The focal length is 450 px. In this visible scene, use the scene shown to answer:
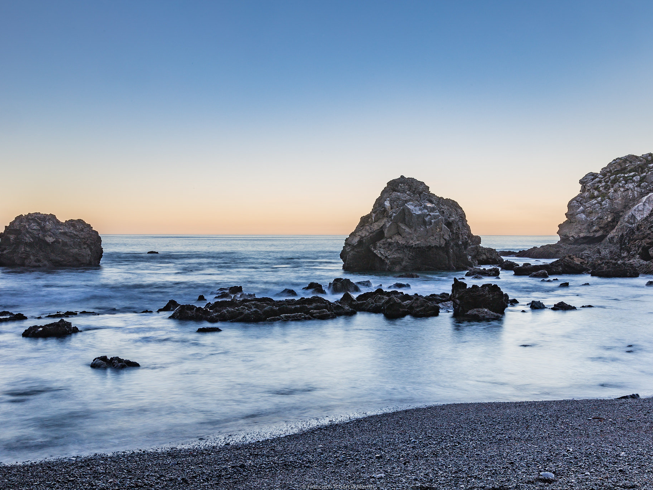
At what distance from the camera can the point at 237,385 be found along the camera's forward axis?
34.7 feet

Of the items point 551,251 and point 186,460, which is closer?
point 186,460

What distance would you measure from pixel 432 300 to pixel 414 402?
567 inches

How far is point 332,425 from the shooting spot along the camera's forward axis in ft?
24.8

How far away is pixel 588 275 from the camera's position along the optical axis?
39.0 metres

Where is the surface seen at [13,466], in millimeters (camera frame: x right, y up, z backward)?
(-4169, -2961, -6113)

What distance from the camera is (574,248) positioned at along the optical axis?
56.1 metres

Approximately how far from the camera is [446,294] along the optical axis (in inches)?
957

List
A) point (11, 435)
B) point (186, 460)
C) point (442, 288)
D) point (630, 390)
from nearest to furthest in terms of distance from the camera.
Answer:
1. point (186, 460)
2. point (11, 435)
3. point (630, 390)
4. point (442, 288)

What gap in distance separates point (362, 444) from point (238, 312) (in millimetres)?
14239

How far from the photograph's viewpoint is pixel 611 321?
18416 millimetres

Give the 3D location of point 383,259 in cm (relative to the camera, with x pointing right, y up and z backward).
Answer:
(543, -134, -4265)

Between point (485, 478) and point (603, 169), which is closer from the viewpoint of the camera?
point (485, 478)

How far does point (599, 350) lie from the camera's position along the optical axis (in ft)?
44.5

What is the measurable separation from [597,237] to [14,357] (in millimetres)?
60952

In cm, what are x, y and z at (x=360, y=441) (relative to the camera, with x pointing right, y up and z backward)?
(48, -278, -635)

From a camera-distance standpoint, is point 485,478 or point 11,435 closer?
point 485,478

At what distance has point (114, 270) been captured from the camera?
4490 centimetres

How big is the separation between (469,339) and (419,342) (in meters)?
1.84

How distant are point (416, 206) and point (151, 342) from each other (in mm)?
31568

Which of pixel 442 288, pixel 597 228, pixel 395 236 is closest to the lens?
pixel 442 288

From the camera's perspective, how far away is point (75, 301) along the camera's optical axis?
2664 centimetres

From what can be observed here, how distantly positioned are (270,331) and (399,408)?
957cm
